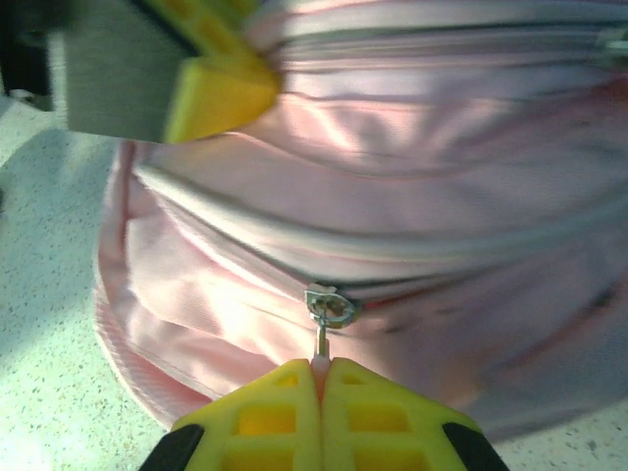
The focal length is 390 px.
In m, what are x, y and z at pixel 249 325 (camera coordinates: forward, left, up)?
(0.131, 0.022, -0.029)

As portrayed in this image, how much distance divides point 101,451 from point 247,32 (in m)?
0.290

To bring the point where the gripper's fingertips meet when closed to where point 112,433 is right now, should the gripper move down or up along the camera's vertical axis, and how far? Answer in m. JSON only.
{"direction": "down", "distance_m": 0.102}

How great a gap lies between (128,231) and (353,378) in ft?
0.483

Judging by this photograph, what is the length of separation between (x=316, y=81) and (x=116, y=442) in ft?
0.918

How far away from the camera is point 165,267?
15.2cm

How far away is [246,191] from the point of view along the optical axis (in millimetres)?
115

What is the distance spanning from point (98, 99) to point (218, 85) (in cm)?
3.5

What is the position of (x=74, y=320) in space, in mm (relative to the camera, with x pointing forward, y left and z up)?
(317, 201, -67)

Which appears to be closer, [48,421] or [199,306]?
[199,306]

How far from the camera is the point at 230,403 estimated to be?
70mm

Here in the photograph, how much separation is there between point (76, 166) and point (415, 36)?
1.304ft

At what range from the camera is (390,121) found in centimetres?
9.9

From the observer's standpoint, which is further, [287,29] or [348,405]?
[287,29]

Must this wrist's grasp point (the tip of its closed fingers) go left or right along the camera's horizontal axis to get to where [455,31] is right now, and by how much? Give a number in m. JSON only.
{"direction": "right", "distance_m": 0.031}

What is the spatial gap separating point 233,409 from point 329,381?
21 mm

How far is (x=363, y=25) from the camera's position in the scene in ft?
0.304

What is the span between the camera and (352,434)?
2.38 inches

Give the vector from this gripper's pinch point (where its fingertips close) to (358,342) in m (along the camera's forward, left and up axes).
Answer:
(0.018, -0.011, 0.005)

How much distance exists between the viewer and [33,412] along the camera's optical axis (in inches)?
11.69

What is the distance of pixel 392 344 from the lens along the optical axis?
0.365ft

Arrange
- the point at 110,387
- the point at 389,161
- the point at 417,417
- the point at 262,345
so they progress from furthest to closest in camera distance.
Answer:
1. the point at 110,387
2. the point at 262,345
3. the point at 389,161
4. the point at 417,417

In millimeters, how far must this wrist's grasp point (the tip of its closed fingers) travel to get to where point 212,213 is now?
58

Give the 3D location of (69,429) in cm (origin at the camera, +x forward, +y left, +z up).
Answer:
(28.1, 18.2, -14.0)

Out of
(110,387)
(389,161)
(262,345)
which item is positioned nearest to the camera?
(389,161)

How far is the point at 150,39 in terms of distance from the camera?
9.4cm

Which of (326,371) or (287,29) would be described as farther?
(287,29)
